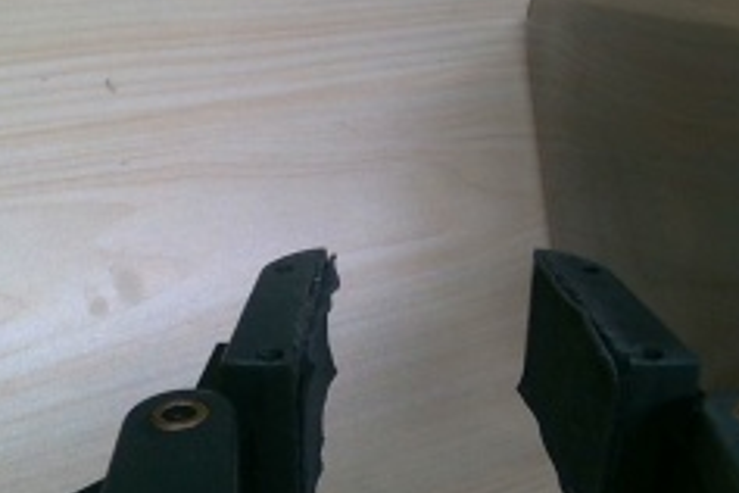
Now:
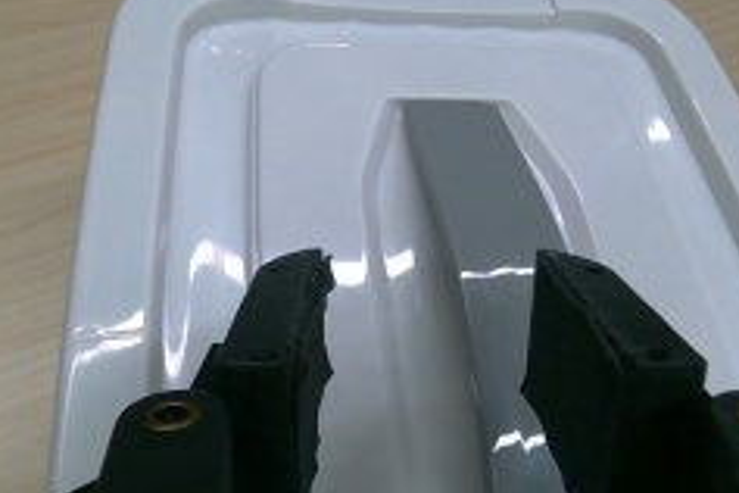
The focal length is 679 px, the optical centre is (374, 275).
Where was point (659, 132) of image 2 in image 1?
out of view
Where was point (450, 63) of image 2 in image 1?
out of view
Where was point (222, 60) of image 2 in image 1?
out of view
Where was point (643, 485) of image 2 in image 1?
on the gripper
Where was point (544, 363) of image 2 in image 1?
on the gripper
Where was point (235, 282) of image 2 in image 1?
out of view
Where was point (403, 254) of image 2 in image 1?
out of view
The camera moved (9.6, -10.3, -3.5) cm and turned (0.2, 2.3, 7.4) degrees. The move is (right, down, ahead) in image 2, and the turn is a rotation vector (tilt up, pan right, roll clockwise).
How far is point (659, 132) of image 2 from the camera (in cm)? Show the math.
In image 1: out of view, so can't triangulate
Depth by eye ≈ 18.2 cm
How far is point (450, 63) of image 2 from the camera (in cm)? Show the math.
In image 1: out of view, so can't triangulate
Depth by eye ≈ 18.0 cm
